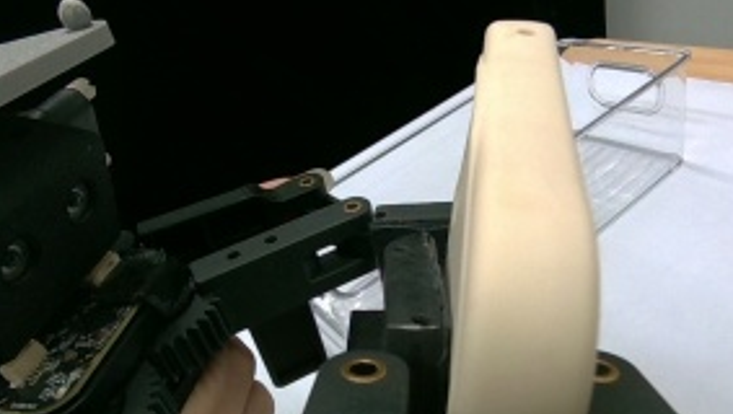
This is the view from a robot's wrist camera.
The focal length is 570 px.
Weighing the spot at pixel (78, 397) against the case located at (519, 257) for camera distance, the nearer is the case located at (519, 257).
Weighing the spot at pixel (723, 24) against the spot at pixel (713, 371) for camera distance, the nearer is the spot at pixel (713, 371).
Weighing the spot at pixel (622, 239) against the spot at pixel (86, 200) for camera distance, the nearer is the spot at pixel (86, 200).
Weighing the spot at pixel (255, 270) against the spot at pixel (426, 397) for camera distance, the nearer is the spot at pixel (426, 397).
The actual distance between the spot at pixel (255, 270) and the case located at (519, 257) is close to 9.6 centimetres.
